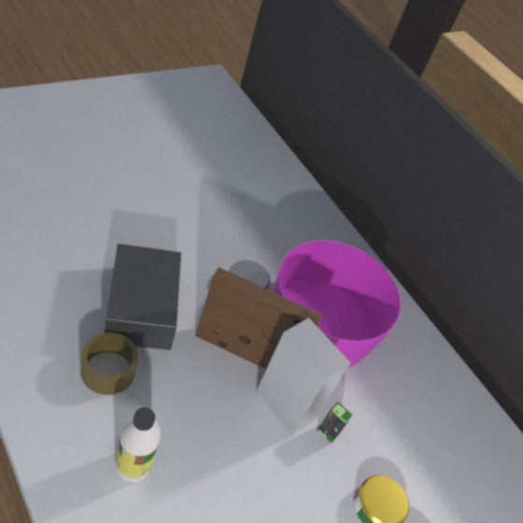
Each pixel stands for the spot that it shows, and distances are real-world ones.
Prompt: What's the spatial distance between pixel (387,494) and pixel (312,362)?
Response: 26 centimetres

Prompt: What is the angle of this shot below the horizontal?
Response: 46°

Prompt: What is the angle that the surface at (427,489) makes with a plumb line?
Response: 90°

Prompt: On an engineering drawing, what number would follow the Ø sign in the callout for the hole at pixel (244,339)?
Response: 2 centimetres

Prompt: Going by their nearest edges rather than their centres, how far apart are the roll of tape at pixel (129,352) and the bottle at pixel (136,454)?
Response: 10 centimetres

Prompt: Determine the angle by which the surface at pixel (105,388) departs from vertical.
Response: 0°

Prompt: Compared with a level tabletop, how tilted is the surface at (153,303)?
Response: 0°

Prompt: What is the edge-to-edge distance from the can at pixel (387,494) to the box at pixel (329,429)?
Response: 8 centimetres

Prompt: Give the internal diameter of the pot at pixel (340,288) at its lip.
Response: 23 centimetres

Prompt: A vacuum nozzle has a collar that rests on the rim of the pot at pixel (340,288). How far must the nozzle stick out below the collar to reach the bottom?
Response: 11 centimetres

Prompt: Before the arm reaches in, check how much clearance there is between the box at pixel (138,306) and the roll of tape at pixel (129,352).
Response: 1 centimetre

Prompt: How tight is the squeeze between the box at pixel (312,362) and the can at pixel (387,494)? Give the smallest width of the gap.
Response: 13 centimetres

